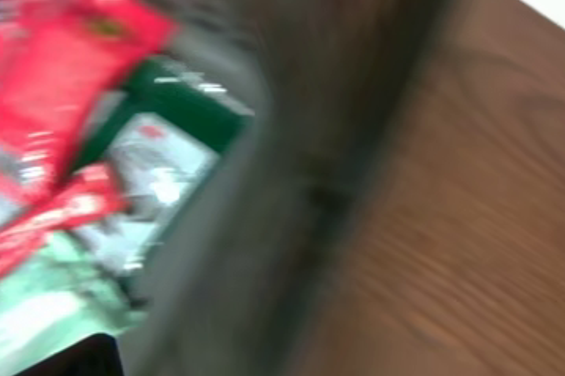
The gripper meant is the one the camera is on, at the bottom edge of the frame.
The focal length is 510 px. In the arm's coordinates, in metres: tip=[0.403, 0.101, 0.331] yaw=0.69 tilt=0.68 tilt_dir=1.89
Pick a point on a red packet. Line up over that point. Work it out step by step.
Red packet: at (27, 54)
Where the gripper would land: (238, 293)
Gap right in the picture ~ -0.148 m
Gap up in the picture ~ 0.156 m
Picture right, in the arm's axes = (cos(yaw), sin(yaw)) = (cos(0.69), sin(0.69)) = (0.771, 0.637)
Picture up, in the arm's axes = (-sin(yaw), cos(yaw)) = (-0.637, 0.771)
Move = gap right * picture right + gap up * picture up = -0.148 * (0.771, 0.637) + 0.156 * (-0.637, 0.771) = (-0.213, 0.026) m
Target = tip + move = (0.403, 0.101) + (-0.213, 0.026) = (0.190, 0.127) m
Length of the move = sqrt((-0.213)**2 + 0.026**2) = 0.215 m
Already lined up (within 0.02 m)? 0.215 >= 0.02, so no
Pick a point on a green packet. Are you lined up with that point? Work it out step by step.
Green packet: at (159, 150)
Where the gripper would land: (238, 293)
Gap right in the picture ~ -0.063 m
Gap up in the picture ~ 0.104 m
Picture right, in the arm's axes = (cos(yaw), sin(yaw)) = (cos(0.69), sin(0.69)) = (0.771, 0.637)
Picture up, in the arm's axes = (-sin(yaw), cos(yaw)) = (-0.637, 0.771)
Move = gap right * picture right + gap up * picture up = -0.063 * (0.771, 0.637) + 0.104 * (-0.637, 0.771) = (-0.115, 0.040) m
Target = tip + move = (0.403, 0.101) + (-0.115, 0.040) = (0.288, 0.141) m
Length of the move = sqrt((-0.115)**2 + 0.040**2) = 0.122 m
Lined up (within 0.02 m)? 0.122 >= 0.02, so no
